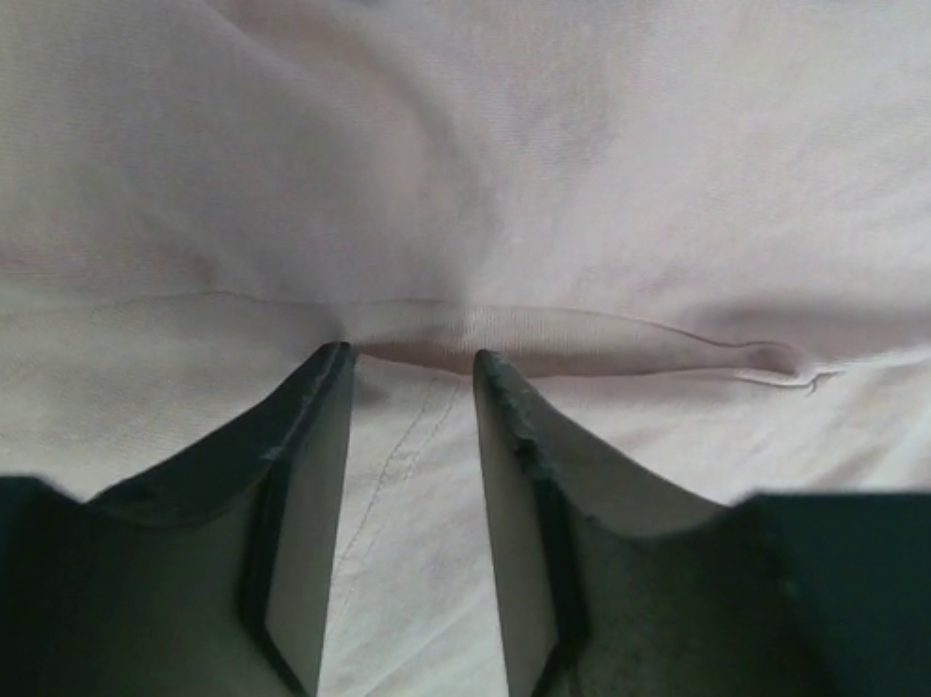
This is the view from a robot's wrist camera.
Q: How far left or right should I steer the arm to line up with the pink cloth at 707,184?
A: The left/right displacement of the pink cloth at 707,184 relative to the tool tip is 7.0 cm to the right.
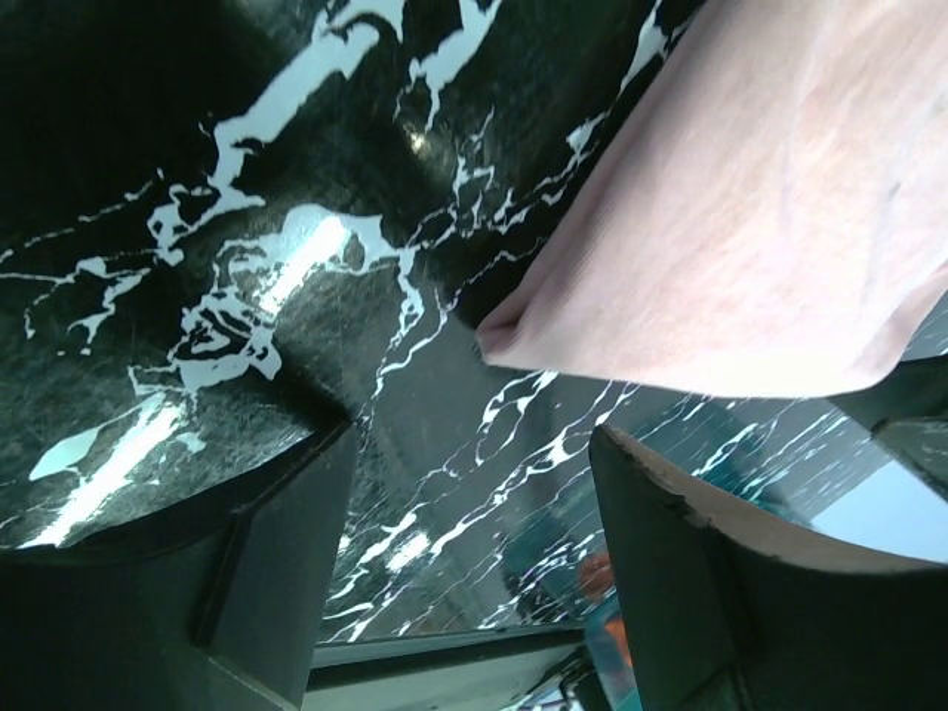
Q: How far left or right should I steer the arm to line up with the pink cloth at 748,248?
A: The left/right displacement of the pink cloth at 748,248 relative to the tool tip is 6.8 cm to the right.
